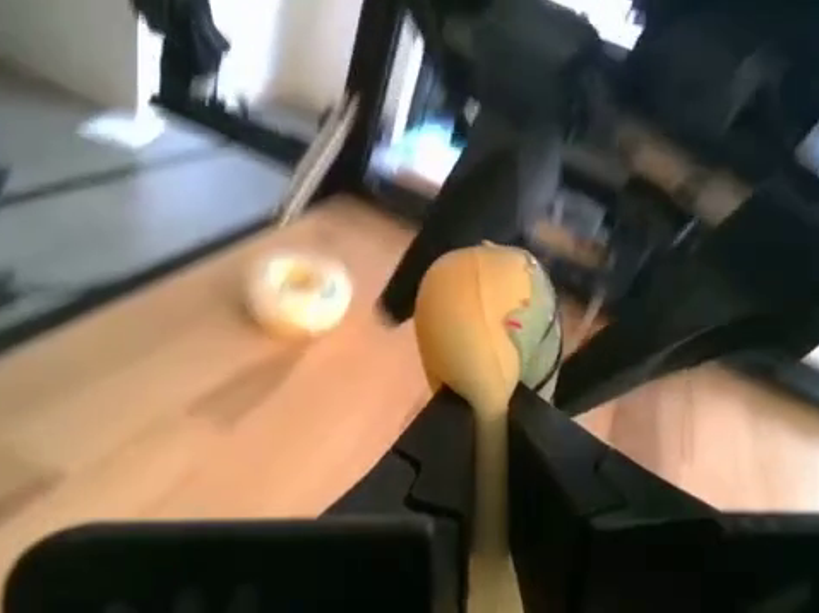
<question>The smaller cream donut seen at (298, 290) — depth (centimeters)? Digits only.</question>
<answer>40.1</answer>
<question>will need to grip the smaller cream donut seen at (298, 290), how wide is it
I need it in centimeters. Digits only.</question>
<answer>7.6</answer>
